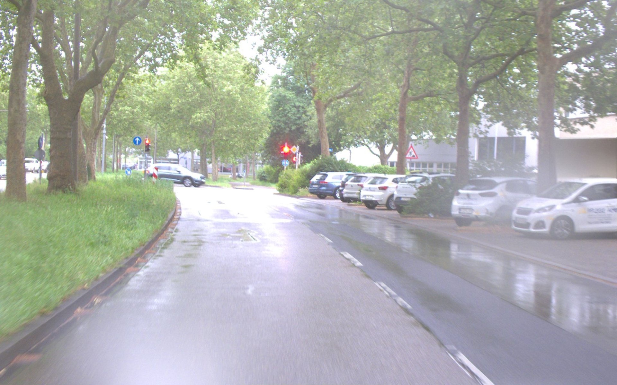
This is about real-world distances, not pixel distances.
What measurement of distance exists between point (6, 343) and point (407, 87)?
4688 centimetres

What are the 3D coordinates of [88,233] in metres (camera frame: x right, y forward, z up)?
(-3.39, 17.15, -0.69)

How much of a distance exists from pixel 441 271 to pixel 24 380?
30.0 feet

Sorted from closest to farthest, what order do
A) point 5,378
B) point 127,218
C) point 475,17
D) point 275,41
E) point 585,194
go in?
1. point 5,378
2. point 127,218
3. point 585,194
4. point 475,17
5. point 275,41

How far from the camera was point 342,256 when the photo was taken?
1864cm

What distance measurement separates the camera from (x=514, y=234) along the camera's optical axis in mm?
25496

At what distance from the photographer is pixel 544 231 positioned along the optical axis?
2690cm

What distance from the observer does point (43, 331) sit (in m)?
9.37

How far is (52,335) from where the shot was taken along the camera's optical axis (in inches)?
382

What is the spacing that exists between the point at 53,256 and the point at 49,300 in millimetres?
1769

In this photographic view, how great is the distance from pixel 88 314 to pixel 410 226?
2889 cm

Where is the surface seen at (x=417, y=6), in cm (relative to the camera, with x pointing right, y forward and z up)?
(384, 3798, 624)

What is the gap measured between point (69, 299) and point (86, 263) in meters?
1.54

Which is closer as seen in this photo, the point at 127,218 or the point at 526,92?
the point at 127,218

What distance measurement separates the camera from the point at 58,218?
61.2ft

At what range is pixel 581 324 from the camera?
1128 cm

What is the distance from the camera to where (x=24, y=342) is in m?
8.79

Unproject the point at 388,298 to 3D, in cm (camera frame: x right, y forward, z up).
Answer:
(96, 1294, -129)

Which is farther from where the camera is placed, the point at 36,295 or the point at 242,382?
the point at 36,295

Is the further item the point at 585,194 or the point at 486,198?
the point at 486,198

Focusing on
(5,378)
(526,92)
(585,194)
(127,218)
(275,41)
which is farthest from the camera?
(275,41)

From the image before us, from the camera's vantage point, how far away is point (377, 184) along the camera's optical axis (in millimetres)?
45181

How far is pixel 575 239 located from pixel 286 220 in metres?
7.53
